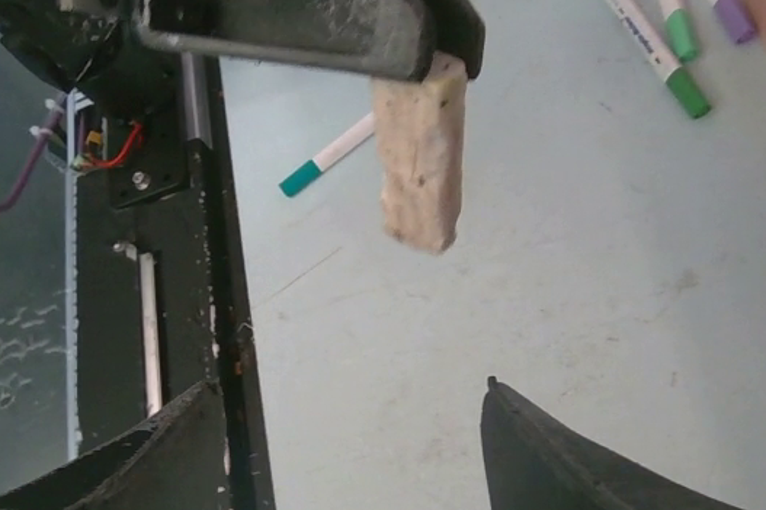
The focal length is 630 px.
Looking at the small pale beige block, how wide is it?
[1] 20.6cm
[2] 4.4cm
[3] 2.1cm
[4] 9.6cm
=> [3] 2.1cm
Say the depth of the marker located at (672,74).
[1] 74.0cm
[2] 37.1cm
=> [2] 37.1cm
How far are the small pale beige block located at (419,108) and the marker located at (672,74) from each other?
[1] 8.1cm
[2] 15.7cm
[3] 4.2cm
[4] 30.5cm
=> [4] 30.5cm
